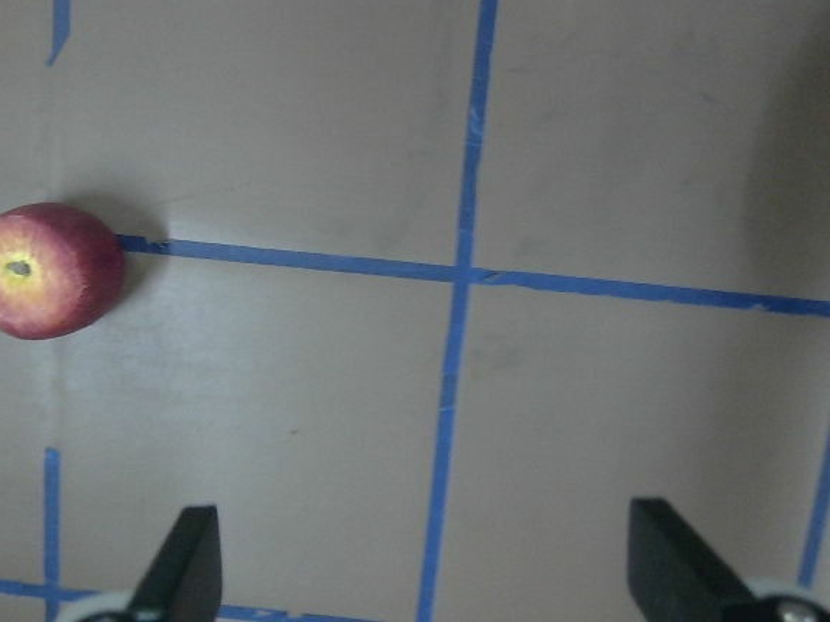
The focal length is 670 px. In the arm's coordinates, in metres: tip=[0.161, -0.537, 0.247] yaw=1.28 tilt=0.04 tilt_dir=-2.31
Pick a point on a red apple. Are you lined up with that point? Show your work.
Red apple: pixel (41, 268)
Spot straight below the gripper: (404, 330)
Offset right in the picture ≈ -0.187 m
Offset up in the picture ≈ 0.047 m
Picture right, in the arm's axes = (cos(yaw), sin(yaw)) = (cos(1.28), sin(1.28)) = (0.287, 0.958)
Picture up, in the arm's axes = (-sin(yaw), cos(yaw)) = (-0.958, 0.287)
Move = offset right * picture right + offset up * picture up = -0.187 * (0.287, 0.958) + 0.047 * (-0.958, 0.287) = (-0.099, -0.166) m
Goal = tip + move = (0.161, -0.537) + (-0.099, -0.166) = (0.062, -0.703) m
Distance to move = sqrt((-0.099)^2 + (-0.166)^2) = 0.193 m
Lined up (within 0.02 m)? 0.193 >= 0.02, so no
